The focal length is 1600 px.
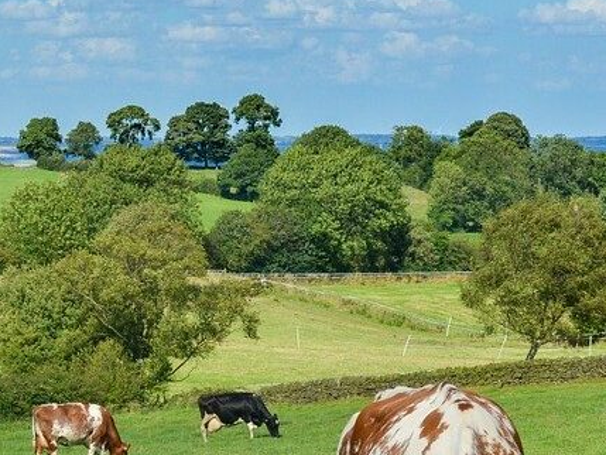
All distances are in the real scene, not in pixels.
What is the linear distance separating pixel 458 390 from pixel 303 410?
126 feet

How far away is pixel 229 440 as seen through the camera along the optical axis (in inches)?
1657

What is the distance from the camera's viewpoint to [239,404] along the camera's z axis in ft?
145

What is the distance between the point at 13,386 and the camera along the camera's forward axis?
175ft

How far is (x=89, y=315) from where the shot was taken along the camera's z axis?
65.4 metres

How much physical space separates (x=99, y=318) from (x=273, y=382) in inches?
352

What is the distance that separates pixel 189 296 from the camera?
65621 millimetres

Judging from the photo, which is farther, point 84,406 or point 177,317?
point 177,317

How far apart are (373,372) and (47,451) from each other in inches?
1320

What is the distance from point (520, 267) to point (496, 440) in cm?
5816

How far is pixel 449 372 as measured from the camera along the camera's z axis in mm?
53995

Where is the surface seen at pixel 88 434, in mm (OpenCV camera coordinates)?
(-5145, 4989, 38139)

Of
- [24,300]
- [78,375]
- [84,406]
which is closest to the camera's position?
[84,406]

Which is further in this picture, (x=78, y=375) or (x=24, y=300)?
(x=24, y=300)

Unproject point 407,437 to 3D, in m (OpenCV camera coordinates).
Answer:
(0.70, 1.43, 11.04)

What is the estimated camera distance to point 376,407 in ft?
39.1

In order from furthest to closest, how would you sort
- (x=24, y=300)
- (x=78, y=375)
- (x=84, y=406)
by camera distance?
(x=24, y=300) > (x=78, y=375) > (x=84, y=406)

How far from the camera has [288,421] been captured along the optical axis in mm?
46934

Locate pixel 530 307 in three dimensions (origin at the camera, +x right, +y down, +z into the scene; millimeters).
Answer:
(9296, 3317, 67937)

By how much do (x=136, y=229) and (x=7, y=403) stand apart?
19.5 m

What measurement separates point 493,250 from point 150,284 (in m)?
14.8

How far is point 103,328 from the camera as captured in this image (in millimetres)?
65496
